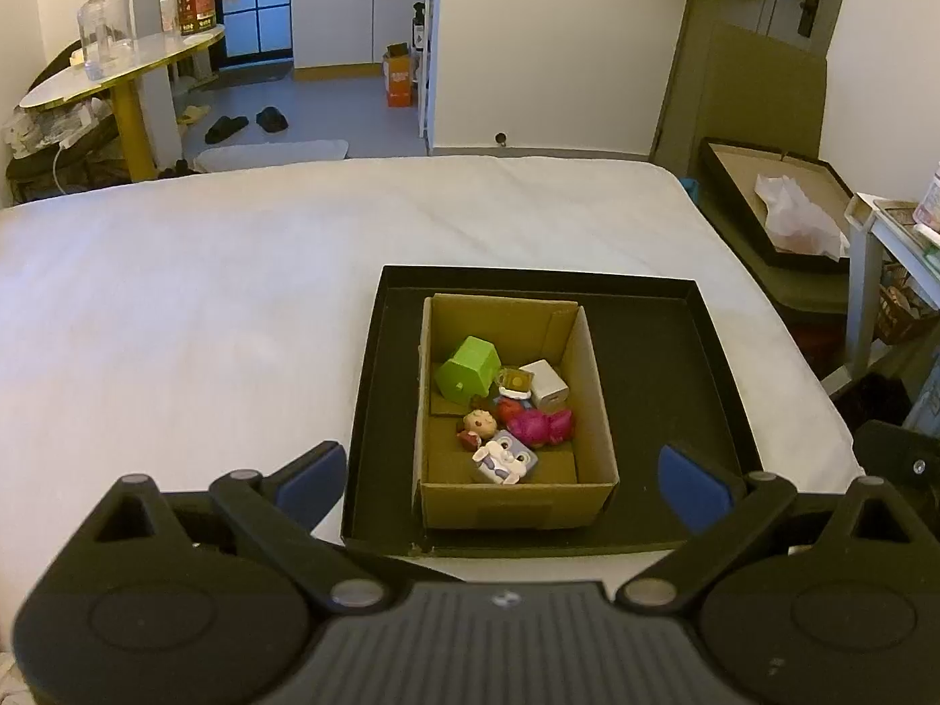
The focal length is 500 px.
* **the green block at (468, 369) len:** 7.2 centimeters
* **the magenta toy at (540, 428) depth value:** 46.2 centimeters
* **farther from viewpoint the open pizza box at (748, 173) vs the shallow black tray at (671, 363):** the open pizza box
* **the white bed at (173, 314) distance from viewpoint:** 56.4 centimeters
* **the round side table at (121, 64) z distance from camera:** 66.9 centimeters
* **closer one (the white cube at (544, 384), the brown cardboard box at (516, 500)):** the brown cardboard box
